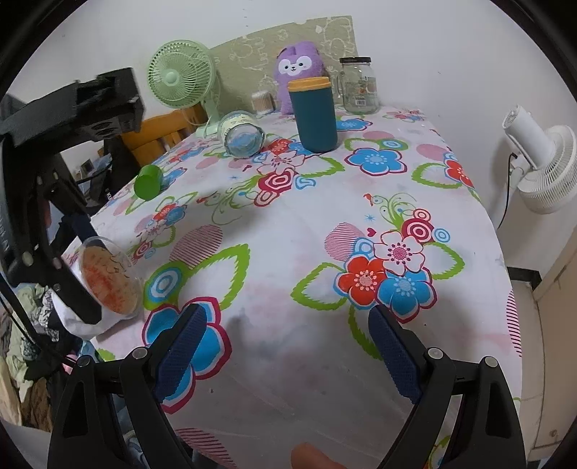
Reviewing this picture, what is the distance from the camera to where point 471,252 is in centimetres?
12.8

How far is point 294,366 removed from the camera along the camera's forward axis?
0.361ft

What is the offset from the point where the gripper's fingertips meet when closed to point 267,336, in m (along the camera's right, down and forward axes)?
(-0.013, 0.018, -0.003)

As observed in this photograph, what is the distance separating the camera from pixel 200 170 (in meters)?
0.35

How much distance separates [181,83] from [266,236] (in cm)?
53.1

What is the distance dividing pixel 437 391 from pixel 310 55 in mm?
644

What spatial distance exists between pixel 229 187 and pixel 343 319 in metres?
0.22

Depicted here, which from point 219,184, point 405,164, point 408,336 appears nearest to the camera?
point 408,336

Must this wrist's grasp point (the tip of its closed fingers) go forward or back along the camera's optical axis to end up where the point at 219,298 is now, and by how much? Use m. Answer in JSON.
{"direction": "forward", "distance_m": 0.024}

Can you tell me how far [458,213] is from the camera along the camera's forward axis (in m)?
0.16

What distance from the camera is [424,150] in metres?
0.25

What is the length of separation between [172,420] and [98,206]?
114.2 cm

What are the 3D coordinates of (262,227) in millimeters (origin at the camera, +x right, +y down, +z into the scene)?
(-22, -17, 200)

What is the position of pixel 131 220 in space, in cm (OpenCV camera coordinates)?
(-25.0, -4.2, 29.1)

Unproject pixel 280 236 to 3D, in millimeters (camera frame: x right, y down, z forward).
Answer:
(-6, -8, 186)

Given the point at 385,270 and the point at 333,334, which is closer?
the point at 333,334

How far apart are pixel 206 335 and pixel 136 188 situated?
304mm

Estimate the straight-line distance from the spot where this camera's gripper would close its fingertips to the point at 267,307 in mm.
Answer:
18

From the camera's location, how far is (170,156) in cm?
50.6

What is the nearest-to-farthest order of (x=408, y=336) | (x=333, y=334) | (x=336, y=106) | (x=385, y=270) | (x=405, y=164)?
(x=408, y=336)
(x=333, y=334)
(x=385, y=270)
(x=405, y=164)
(x=336, y=106)

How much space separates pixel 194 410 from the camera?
96mm

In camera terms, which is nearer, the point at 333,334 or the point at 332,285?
the point at 333,334

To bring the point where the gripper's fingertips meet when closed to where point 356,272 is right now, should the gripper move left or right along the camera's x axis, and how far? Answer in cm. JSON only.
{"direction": "right", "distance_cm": 4.5}

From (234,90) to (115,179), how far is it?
70.9 cm

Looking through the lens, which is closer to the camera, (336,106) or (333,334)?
(333,334)

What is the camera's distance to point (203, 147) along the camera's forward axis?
0.46 meters

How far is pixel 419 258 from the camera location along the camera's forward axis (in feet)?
0.46
